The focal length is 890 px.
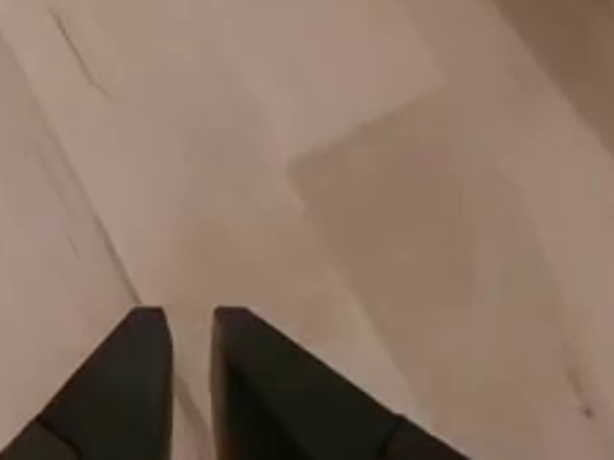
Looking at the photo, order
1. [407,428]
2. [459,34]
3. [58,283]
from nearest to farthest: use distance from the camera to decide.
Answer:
[407,428] < [58,283] < [459,34]

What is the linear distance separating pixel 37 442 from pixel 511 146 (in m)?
0.181

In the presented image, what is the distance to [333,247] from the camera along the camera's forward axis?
0.728ft

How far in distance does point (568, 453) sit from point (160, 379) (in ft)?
0.534

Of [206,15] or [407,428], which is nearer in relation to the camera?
[407,428]

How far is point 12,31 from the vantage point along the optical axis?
21.7 centimetres

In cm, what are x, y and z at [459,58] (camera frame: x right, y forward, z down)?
(3.6, 23.2, -4.3)

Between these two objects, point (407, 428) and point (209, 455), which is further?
point (209, 455)

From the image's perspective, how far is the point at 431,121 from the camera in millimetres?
229

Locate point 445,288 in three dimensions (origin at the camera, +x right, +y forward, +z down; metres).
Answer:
(0.031, 0.225, 0.014)

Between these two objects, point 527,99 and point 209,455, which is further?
point 527,99

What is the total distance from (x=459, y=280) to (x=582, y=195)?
3.7 cm

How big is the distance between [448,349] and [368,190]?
0.042 m

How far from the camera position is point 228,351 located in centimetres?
9.8

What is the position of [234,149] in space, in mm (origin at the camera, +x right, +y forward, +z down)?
(-18, 221, -20)

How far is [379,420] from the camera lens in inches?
3.09

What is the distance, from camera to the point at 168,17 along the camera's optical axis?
22.3 centimetres

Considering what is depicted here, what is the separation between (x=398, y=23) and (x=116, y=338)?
0.159m

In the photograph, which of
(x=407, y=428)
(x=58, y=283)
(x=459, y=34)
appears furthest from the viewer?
(x=459, y=34)

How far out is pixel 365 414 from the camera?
79 millimetres

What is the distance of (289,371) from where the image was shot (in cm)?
8.8

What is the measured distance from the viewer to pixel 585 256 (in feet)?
0.755
